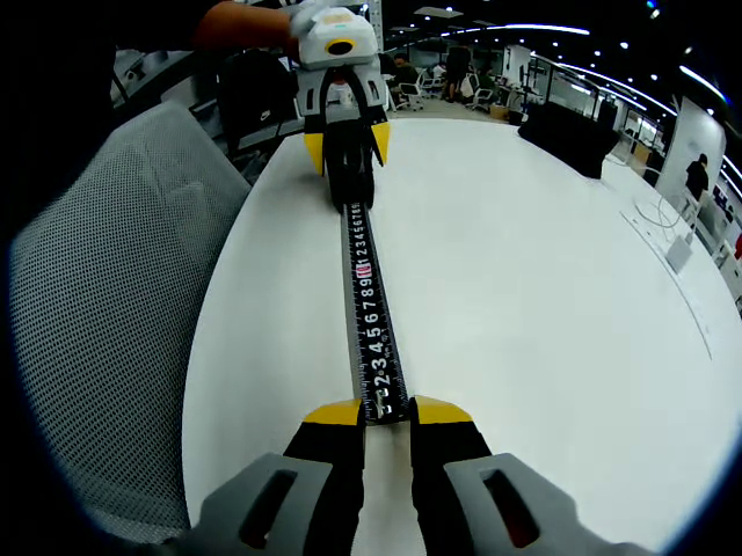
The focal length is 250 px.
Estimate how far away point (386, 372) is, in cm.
12.9
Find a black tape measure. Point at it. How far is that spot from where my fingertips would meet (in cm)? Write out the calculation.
Where the fingertips would meet: pixel (387, 396), depth ≈ 12.5 cm
Black tape measure: pixel (375, 359), depth ≈ 13.4 cm
Forward = object depth − fingertip depth = 13.4 − 12.5 = 0.9 cm
Right of the fingertips ≈ -0.7 cm
Down from the fingertips ≈ -1.9 cm
Straight-line distance = √(forward² + right² + down²) = √(0.9² + (-0.7)² + (-1.9)²) = 2.2 cm
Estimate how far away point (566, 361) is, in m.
0.130
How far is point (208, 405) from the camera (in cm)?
12.3
